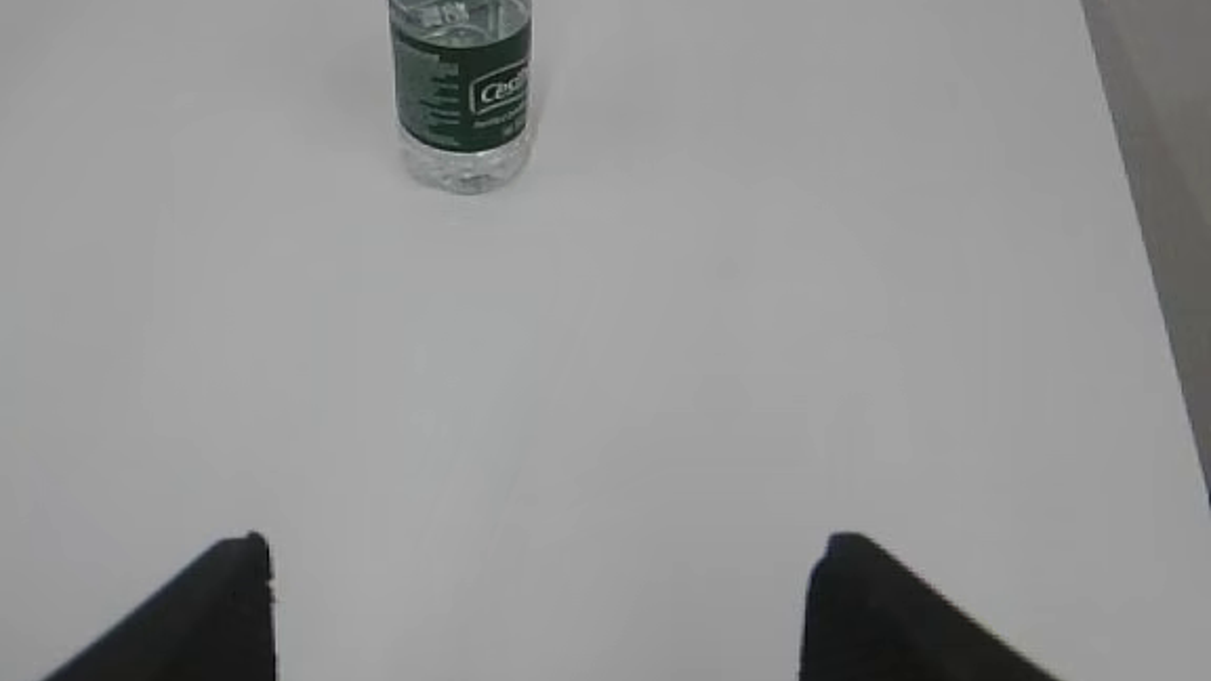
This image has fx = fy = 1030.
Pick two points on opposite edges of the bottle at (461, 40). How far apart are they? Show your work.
Physical span ~ 5.5 cm
Opposite edges: (392, 40), (528, 40)
Span in pixels = 528 - 392 = 136 px
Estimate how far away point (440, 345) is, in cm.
41.9
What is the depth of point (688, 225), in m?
0.47
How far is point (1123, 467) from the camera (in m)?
0.40
